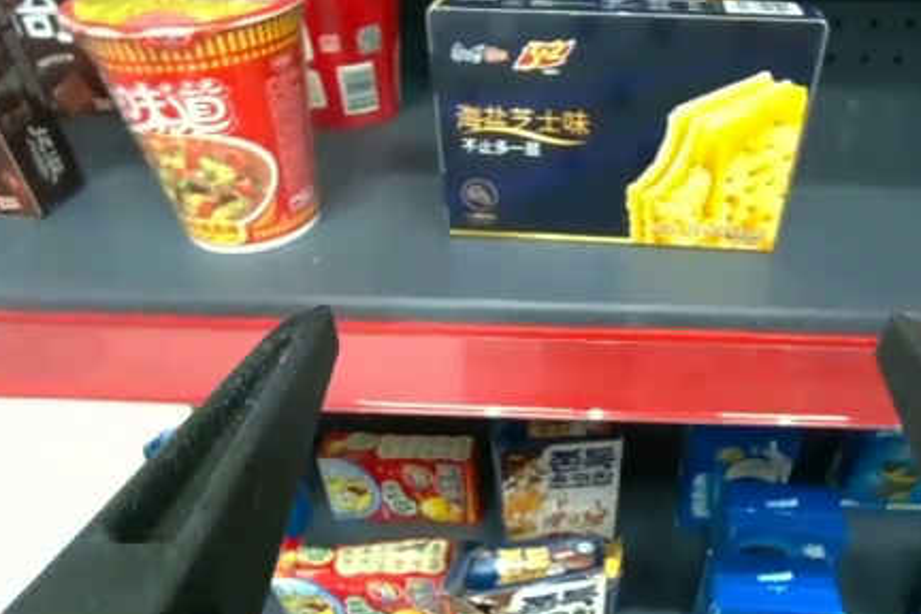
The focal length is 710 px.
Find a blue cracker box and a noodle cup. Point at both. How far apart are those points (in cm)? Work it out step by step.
Blue cracker box: at (606, 148), depth ~ 31.1 cm
Noodle cup: at (190, 43), depth ~ 26.6 cm
Difference in the image plane ~ 16.2 cm
Depth difference = 31.1 - 26.6 = 4.5 cm
Straight-line distance = sqrt(difference in the image plane**2 + depth difference**2) = sqrt(16.2**2 + 4.5**2) = 16.8 cm
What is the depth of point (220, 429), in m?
0.10
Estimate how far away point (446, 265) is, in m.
0.33
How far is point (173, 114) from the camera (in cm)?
28.6
